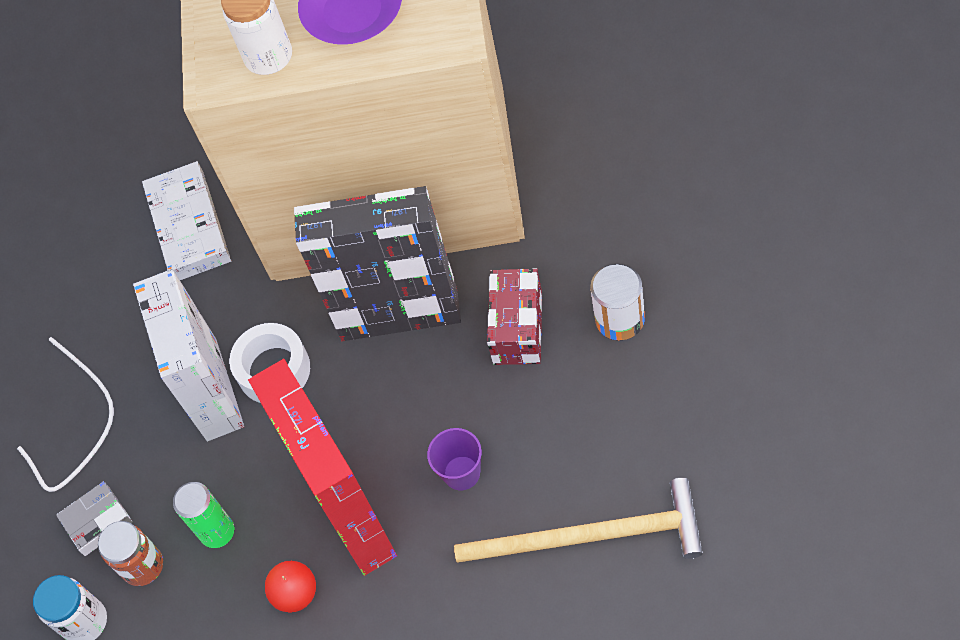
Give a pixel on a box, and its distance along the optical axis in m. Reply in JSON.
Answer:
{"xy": [515, 317], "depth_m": 2.316}

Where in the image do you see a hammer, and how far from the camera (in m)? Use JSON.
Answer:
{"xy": [599, 531], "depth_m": 2.203}

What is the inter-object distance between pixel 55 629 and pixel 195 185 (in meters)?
0.749

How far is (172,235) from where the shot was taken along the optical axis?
251.0 cm

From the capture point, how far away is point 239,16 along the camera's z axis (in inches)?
78.02

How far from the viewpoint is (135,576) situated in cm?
224.0

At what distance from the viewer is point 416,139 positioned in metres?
2.192

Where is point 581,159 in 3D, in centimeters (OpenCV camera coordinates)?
(16.1, -25.5, 251.7)

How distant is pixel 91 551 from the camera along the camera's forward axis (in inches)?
91.16

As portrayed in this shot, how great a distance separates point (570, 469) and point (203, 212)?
73.0 centimetres

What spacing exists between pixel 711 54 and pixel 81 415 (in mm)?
1153

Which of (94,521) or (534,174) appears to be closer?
(94,521)

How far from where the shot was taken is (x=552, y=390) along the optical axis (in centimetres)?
233.9

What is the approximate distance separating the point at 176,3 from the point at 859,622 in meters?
1.558

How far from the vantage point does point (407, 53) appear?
2076 millimetres

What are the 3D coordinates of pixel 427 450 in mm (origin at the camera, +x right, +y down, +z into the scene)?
(-77, 191, 2321)

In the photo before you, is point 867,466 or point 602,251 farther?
point 602,251

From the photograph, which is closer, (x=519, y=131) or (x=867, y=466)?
(x=867, y=466)

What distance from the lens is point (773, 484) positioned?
2227 mm
